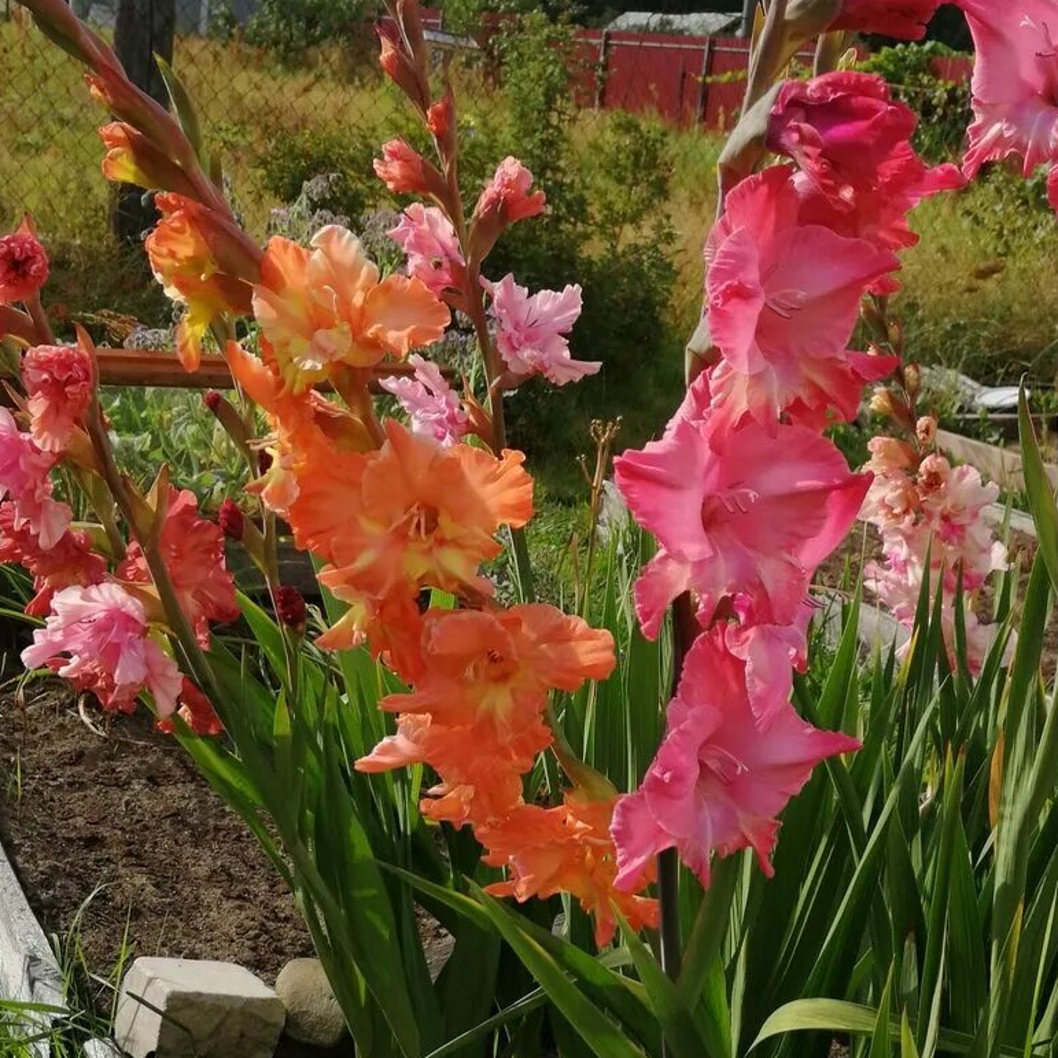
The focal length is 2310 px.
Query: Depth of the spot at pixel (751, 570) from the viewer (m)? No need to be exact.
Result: 1.9m
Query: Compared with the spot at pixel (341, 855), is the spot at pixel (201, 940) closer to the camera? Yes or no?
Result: no
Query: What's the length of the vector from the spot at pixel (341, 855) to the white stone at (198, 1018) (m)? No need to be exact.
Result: 0.3m
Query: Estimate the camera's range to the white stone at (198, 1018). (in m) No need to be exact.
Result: 2.5m
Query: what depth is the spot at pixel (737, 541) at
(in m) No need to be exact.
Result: 1.9m
